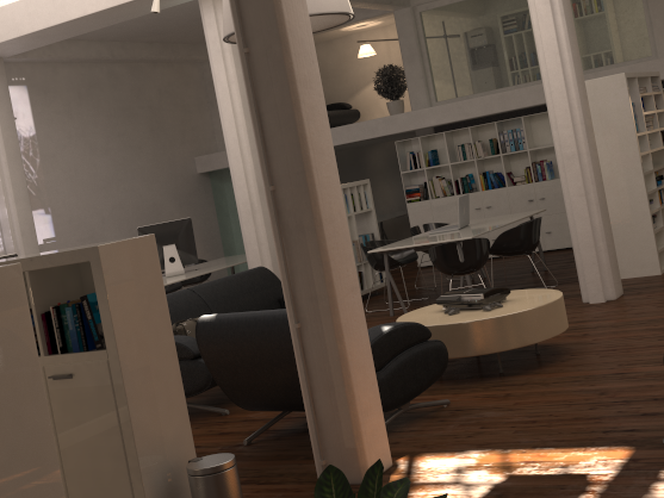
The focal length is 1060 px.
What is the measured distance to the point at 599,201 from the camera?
41.2 feet

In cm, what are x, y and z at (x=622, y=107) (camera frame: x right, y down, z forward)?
(383, -186, 1384)

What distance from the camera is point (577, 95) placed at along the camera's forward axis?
40.9 ft

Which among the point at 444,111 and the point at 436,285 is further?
the point at 444,111

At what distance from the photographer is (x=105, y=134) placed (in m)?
19.9

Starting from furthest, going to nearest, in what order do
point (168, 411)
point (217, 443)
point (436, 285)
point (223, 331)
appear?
point (436, 285) > point (217, 443) > point (223, 331) > point (168, 411)

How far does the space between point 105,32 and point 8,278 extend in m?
13.7

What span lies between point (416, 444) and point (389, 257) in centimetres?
743

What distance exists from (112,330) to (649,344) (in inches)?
214

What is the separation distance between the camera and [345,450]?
7.20 m

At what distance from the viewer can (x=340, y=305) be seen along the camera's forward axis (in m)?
7.13

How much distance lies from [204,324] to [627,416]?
3.36m

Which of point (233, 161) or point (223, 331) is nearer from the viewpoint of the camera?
point (223, 331)

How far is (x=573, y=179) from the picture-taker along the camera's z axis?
41.2 feet

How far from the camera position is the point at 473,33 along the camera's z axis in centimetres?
1978

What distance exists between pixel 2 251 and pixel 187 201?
508 centimetres

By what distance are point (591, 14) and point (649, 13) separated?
1.05m

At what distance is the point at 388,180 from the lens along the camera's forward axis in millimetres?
25395

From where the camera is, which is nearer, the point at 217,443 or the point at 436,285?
the point at 217,443

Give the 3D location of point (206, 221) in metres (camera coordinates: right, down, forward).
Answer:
(-2.63, -0.59, 22.24)

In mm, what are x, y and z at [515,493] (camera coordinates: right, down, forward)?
(1098, 1461, 6413)

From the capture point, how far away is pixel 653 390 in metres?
8.18

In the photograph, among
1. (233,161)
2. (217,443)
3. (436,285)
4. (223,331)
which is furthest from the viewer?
(436,285)
